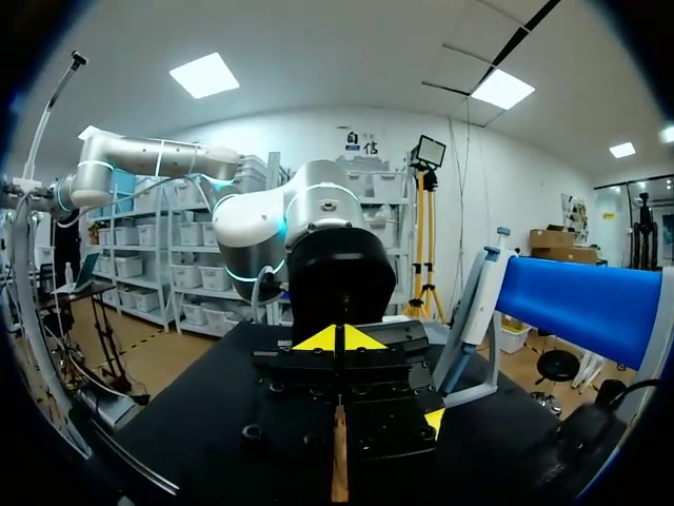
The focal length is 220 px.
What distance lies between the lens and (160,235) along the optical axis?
76.15 inches

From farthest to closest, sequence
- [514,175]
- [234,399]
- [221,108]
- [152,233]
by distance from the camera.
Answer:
[514,175]
[221,108]
[152,233]
[234,399]

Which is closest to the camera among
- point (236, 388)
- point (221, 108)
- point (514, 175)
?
point (236, 388)

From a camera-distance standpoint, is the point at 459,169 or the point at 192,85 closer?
the point at 192,85

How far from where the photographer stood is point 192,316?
188.7cm

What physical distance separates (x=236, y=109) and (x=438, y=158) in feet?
7.824

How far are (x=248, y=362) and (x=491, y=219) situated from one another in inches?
115.09

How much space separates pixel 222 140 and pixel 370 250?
2.970 meters

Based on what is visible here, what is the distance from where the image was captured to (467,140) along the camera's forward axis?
232.7 centimetres

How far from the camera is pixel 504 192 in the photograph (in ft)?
7.695

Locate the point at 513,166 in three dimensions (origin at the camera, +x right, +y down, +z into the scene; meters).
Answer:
(2.480, -1.161, 2.337)

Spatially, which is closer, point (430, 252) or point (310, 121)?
point (430, 252)

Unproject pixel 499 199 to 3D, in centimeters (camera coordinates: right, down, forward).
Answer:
(208.8, -61.8, 234.7)

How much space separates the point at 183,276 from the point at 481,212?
3.442 metres

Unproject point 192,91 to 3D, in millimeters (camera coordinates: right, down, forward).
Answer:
(-1585, -1646, 1508)

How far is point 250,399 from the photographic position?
0.309 metres

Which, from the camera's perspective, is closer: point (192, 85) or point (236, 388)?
point (236, 388)

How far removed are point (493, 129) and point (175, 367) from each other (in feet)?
15.125

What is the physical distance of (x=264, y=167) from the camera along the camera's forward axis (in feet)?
6.610

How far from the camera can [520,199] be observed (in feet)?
7.707

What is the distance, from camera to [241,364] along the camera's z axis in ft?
1.391

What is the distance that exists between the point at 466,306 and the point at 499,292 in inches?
2.47

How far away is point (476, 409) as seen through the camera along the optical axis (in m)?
0.247
